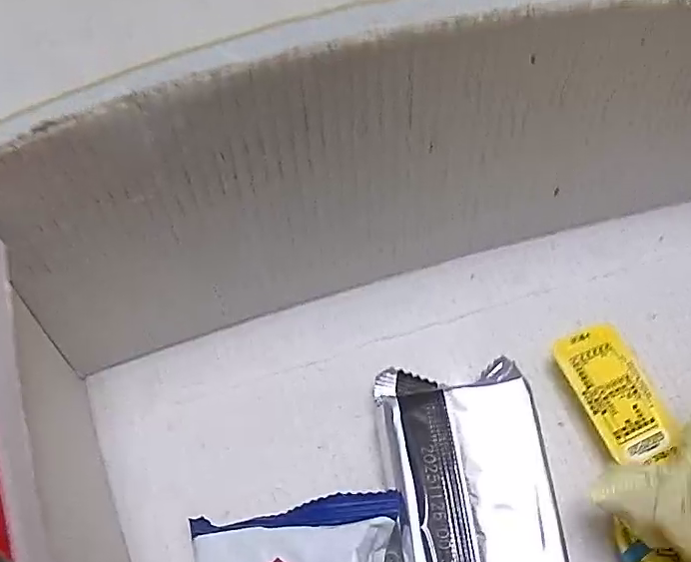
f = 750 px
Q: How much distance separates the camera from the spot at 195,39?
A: 13.7 inches
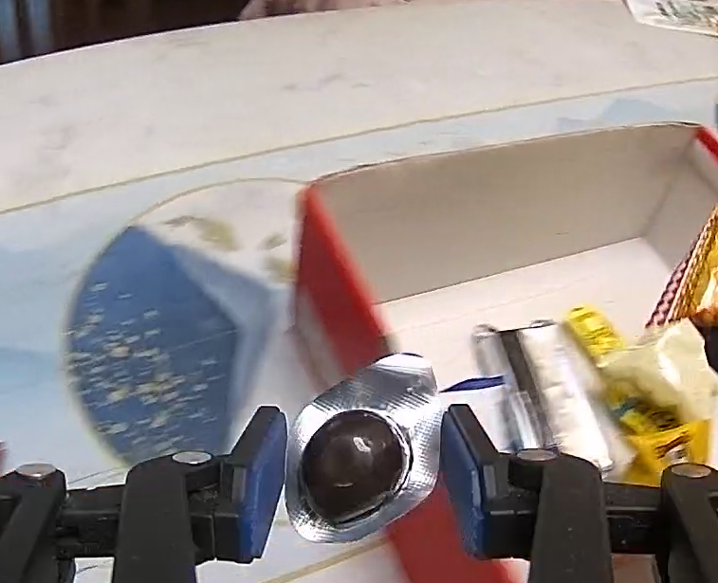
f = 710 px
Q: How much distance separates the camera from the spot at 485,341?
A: 15.9 inches
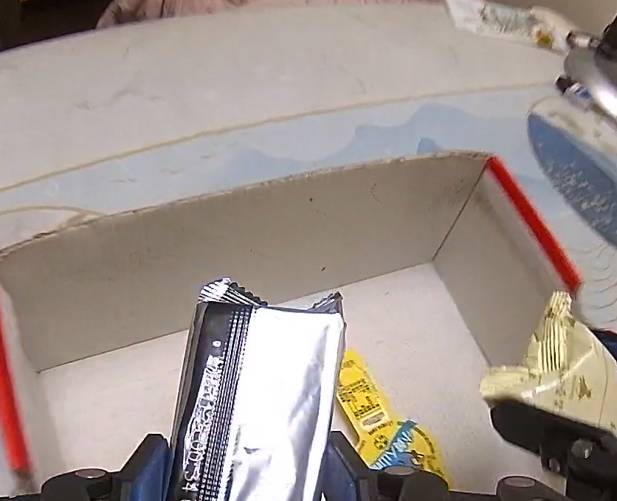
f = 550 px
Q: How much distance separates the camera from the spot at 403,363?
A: 13.2 inches
